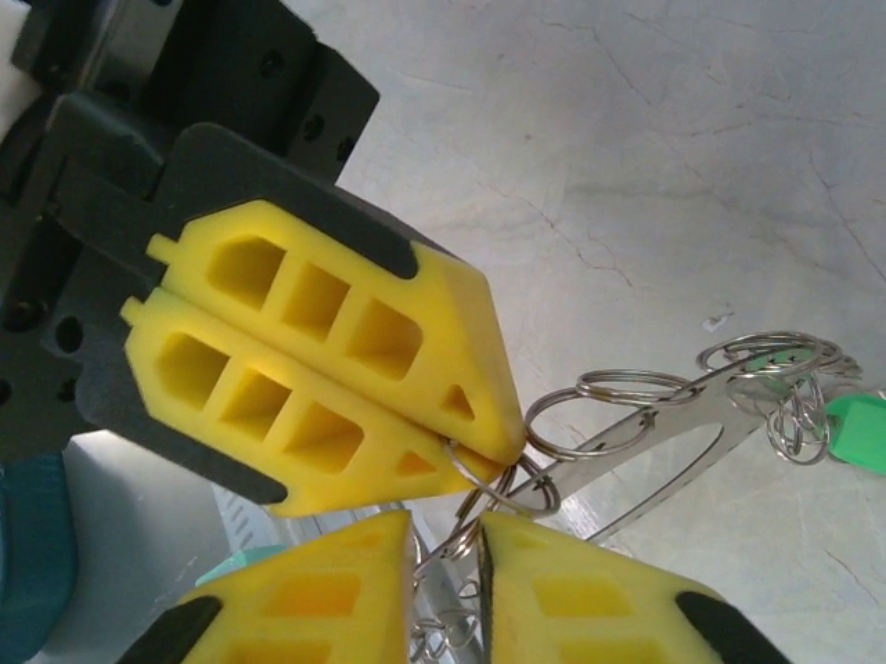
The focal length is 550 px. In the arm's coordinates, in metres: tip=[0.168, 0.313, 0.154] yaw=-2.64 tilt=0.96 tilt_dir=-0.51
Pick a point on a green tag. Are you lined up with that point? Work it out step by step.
Green tag: at (856, 415)
Spot straight below the gripper: (678, 518)
Gap right in the picture ~ 0.060 m
Gap up in the picture ~ 0.030 m
Picture right, in the arm's axes = (cos(yaw), sin(yaw)) = (cos(-2.64), sin(-2.64)) = (-0.877, -0.481)
Picture up, in the arm's axes = (-sin(yaw), cos(yaw)) = (0.481, -0.877)
Move = gap right * picture right + gap up * picture up = 0.060 * (-0.877, -0.481) + 0.030 * (0.481, -0.877) = (-0.038, -0.055) m
Target = tip + move = (0.168, 0.313) + (-0.038, -0.055) = (0.130, 0.258) m
Length of the move = sqrt((-0.038)**2 + (-0.055)**2) = 0.067 m
Lined up (within 0.02 m)? 0.067 >= 0.02, so no
